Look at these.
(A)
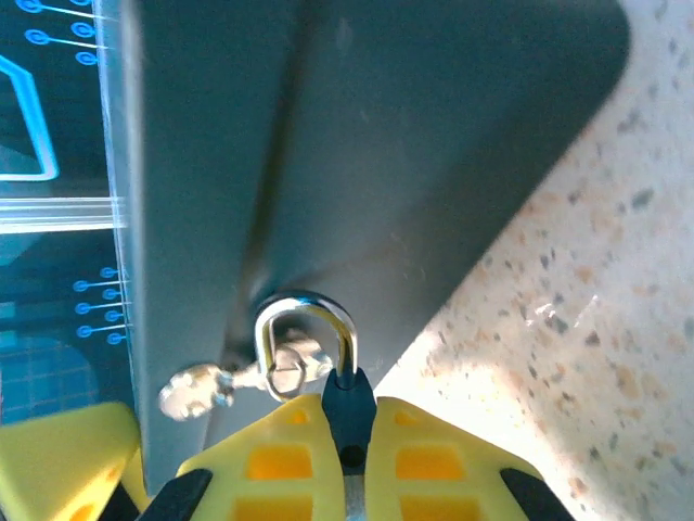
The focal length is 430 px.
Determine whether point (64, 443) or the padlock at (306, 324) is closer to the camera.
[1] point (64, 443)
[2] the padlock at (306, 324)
[2] the padlock at (306, 324)
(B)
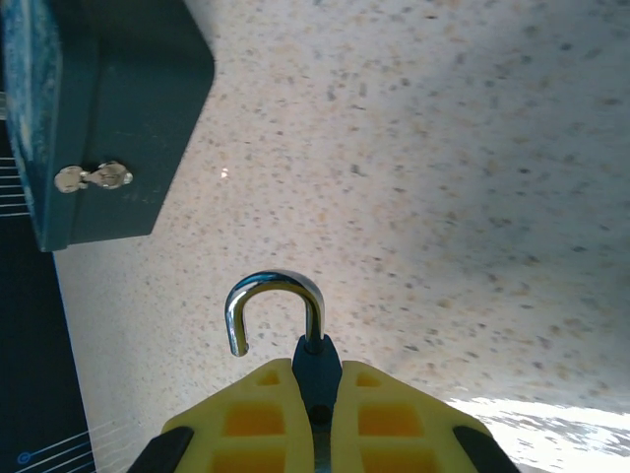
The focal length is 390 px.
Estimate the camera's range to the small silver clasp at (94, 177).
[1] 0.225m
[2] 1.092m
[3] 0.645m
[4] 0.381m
[1] 0.225m
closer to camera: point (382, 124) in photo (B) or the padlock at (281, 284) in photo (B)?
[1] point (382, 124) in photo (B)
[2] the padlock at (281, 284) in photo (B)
[2] the padlock at (281, 284) in photo (B)
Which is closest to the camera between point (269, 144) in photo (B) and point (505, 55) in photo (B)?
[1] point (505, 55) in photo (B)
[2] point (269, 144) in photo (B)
[1] point (505, 55) in photo (B)
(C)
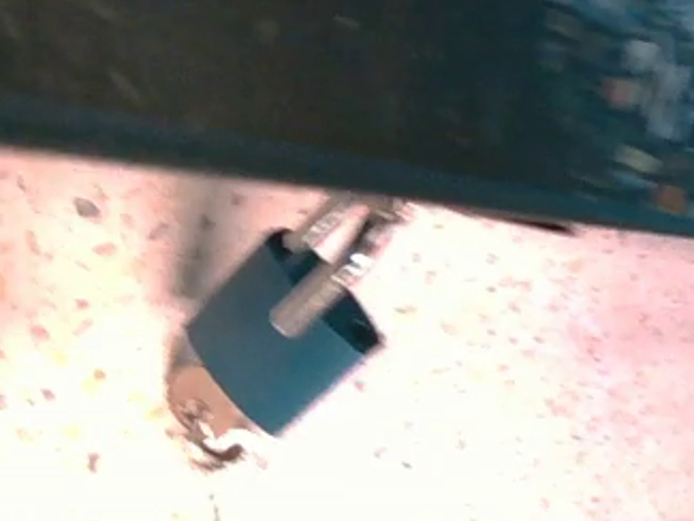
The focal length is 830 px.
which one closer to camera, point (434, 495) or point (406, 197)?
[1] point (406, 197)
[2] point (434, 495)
[1] point (406, 197)
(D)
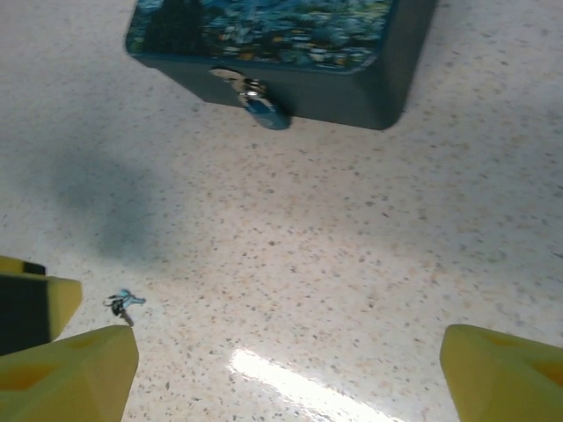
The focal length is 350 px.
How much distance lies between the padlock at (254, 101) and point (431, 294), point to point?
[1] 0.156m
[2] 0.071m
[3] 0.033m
[1] 0.156m
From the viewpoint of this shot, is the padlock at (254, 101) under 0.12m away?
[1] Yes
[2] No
[2] No
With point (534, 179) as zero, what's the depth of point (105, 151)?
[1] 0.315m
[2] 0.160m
[2] 0.160m
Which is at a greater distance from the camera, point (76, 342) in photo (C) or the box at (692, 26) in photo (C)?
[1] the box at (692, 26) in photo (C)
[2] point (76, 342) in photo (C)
[2] point (76, 342) in photo (C)
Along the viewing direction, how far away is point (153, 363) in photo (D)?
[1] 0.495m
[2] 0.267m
[2] 0.267m
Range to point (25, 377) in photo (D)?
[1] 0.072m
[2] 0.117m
[1] 0.072m
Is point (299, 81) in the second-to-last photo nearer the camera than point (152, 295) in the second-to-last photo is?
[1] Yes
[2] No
[1] Yes
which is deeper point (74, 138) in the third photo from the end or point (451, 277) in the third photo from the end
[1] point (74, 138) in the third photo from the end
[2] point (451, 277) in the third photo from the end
[1] point (74, 138) in the third photo from the end
